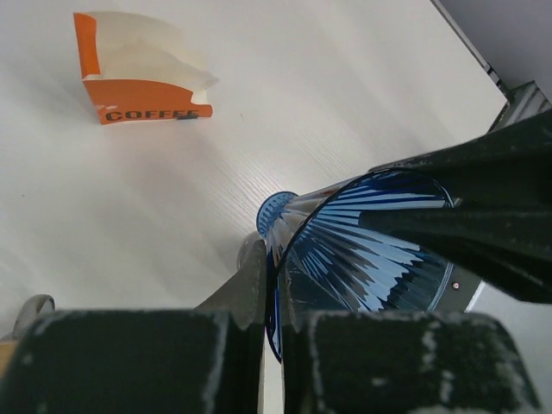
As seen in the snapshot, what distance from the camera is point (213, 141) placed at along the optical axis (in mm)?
420

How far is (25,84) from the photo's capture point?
35.6 cm

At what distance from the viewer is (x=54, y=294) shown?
34.4 cm

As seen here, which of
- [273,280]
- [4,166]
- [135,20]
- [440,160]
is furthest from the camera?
[4,166]

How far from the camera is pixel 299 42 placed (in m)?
0.479

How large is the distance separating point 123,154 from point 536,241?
0.386 m

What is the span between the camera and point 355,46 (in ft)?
1.683

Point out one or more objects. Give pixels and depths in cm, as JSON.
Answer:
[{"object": "paper coffee filter", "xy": [147, 52], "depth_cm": 29.8}]

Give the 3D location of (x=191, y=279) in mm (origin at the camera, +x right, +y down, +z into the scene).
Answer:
(-102, 82, 393)

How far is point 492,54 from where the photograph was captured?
0.650 m

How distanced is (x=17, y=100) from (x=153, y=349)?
1.425 feet

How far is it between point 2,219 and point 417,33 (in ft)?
2.096

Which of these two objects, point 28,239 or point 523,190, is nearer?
point 523,190

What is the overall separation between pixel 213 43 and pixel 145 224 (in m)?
0.247

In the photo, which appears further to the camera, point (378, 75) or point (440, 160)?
point (378, 75)

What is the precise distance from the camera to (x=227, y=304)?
3.25 inches

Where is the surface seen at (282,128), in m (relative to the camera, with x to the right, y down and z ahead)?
(0.005, -0.109, 0.455)

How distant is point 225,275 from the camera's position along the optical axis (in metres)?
0.406
